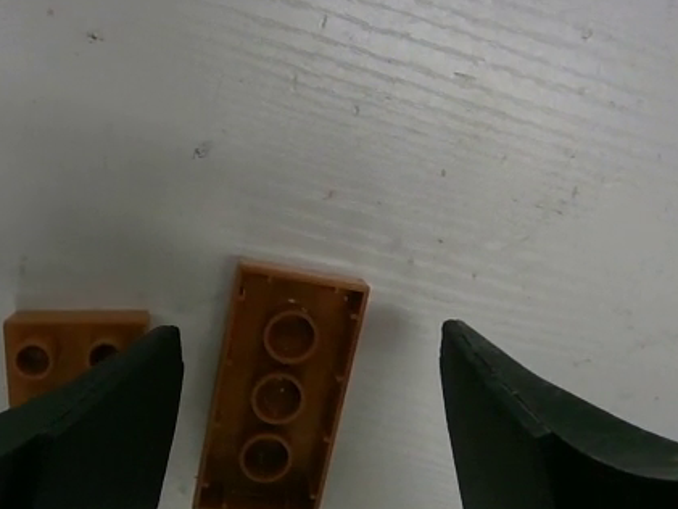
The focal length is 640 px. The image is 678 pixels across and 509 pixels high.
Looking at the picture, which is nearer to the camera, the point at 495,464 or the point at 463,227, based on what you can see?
the point at 495,464

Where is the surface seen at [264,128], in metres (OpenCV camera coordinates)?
(-0.018, -0.030, 0.152)

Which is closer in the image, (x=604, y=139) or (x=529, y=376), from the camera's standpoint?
(x=529, y=376)

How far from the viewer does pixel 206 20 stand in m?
0.145

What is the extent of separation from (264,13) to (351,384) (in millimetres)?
95

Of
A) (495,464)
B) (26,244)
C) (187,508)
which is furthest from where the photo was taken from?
(187,508)

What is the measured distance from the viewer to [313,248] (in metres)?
0.160

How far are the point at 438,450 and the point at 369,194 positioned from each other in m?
0.075

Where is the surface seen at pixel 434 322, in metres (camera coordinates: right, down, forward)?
(0.025, 0.018, 0.169)

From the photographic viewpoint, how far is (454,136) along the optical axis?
6.27 inches

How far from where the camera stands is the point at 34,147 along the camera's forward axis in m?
0.144

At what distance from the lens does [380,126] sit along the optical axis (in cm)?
15.6

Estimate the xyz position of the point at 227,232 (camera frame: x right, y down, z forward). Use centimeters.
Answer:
(-2.7, -0.5, 15.5)

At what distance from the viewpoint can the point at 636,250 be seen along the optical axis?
0.570 ft

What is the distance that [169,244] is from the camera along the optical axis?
0.154m

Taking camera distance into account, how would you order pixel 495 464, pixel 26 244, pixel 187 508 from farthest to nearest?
pixel 187 508, pixel 26 244, pixel 495 464

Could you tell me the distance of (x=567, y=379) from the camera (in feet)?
0.587

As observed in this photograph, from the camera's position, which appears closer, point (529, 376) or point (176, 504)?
point (529, 376)

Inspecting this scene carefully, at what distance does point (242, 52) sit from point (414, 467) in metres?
0.119

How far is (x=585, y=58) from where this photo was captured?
0.160m

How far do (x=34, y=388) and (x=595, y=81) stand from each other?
0.156 metres

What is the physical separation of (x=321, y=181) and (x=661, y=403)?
4.72 inches
